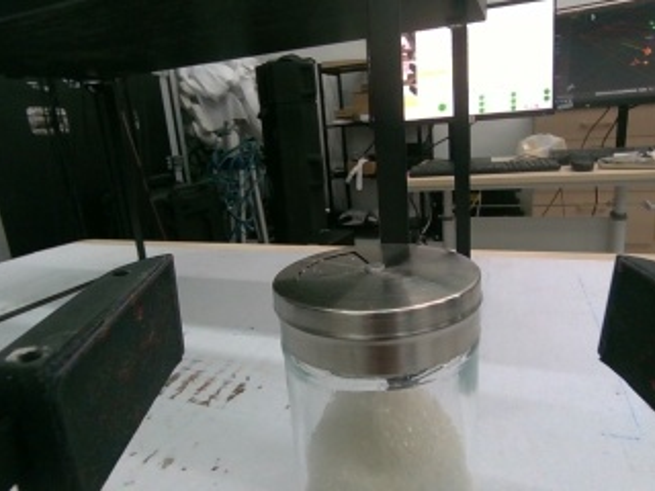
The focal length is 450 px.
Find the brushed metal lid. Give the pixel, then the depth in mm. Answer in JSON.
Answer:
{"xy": [377, 293], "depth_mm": 92}

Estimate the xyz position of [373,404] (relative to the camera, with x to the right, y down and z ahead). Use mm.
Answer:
(10, 32, 91)

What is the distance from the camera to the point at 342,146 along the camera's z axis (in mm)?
3393

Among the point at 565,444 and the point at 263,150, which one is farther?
the point at 263,150

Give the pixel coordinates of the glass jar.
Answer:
[379,393]

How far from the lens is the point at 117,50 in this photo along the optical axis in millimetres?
344

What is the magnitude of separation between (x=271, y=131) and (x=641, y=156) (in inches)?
72.02

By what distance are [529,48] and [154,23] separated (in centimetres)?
137.1

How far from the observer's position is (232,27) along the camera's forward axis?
0.985 ft

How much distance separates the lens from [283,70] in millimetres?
2386

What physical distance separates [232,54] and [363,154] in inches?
119.79

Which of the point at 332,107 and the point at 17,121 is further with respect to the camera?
the point at 332,107

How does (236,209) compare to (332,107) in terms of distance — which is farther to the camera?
(332,107)

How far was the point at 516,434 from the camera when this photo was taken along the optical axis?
0.621 feet

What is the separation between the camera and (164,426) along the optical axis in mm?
221

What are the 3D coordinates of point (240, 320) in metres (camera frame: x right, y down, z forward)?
(-0.065, 0.056, 0.340)

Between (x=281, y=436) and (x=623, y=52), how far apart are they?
1.577 meters

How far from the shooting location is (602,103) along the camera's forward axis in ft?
4.434

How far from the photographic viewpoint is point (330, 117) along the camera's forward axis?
330.9 cm
